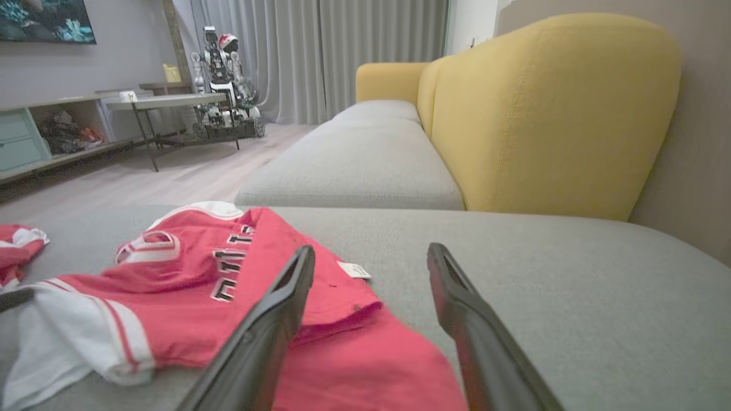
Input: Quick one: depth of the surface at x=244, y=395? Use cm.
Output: The depth is 5.7 centimetres.
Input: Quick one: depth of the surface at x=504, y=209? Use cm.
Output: The depth is 56.8 centimetres.
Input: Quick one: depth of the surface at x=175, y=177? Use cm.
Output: The depth is 185.2 centimetres.
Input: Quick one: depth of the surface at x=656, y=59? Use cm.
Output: The depth is 42.0 centimetres.
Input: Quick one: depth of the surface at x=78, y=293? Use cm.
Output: The depth is 23.4 centimetres.
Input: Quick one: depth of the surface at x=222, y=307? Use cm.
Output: The depth is 23.9 centimetres.
